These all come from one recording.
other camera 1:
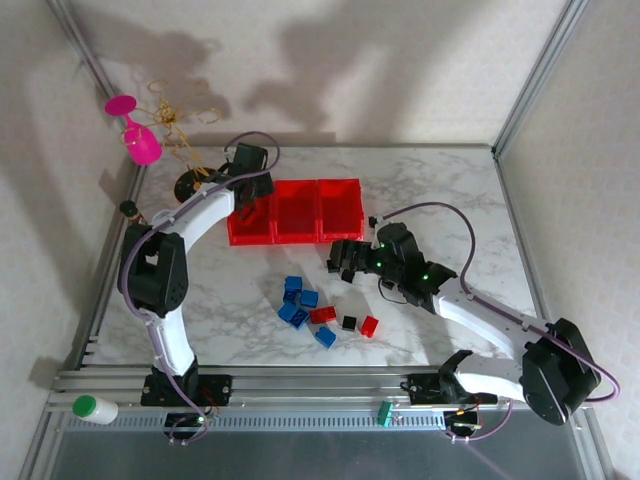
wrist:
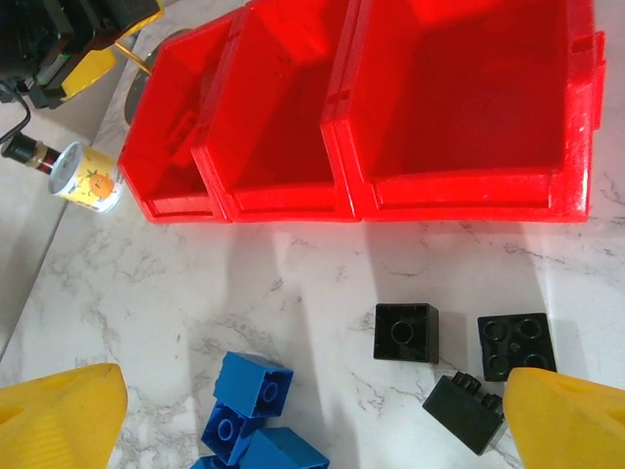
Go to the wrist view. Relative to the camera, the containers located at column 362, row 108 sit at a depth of 227 mm.
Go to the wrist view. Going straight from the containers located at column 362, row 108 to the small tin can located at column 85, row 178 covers 391 mm.
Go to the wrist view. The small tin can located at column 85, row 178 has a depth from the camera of 469 mm.
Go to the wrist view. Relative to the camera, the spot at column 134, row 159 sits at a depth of 366 mm.
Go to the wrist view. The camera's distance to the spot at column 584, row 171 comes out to 168 mm.
